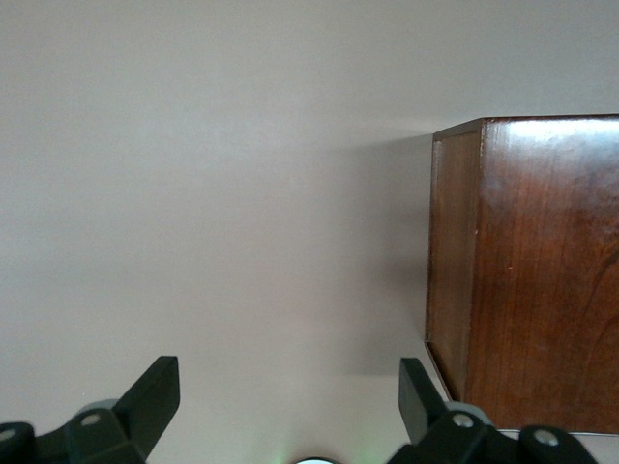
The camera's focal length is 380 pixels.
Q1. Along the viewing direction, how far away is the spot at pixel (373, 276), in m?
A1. 0.613

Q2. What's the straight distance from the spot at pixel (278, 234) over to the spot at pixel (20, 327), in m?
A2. 0.513

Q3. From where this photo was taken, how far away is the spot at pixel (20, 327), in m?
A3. 0.682

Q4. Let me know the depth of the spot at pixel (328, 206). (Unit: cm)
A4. 59.8

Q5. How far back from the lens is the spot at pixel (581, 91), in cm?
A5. 53.6

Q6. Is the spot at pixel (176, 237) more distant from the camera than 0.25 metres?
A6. Yes

